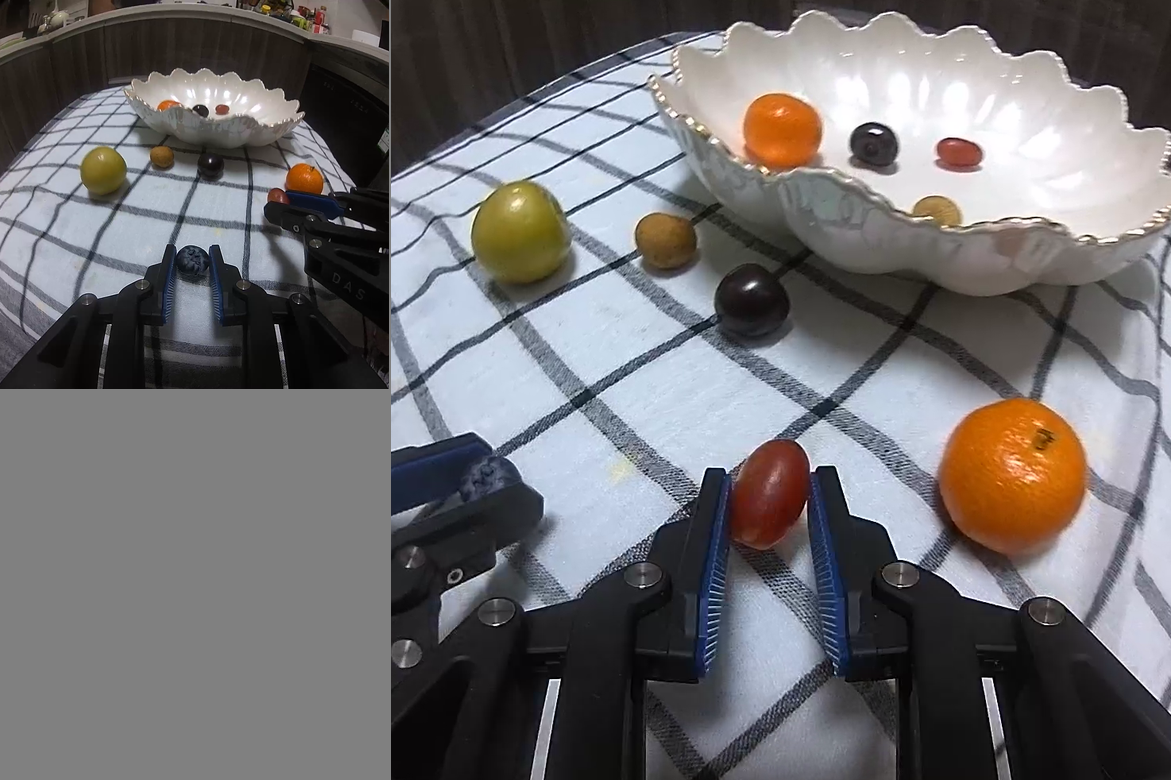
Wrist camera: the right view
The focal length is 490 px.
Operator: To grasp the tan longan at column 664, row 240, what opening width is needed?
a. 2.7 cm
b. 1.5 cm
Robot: a. 2.7 cm
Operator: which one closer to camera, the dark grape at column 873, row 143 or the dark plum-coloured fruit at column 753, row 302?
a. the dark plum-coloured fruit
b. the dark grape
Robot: a. the dark plum-coloured fruit
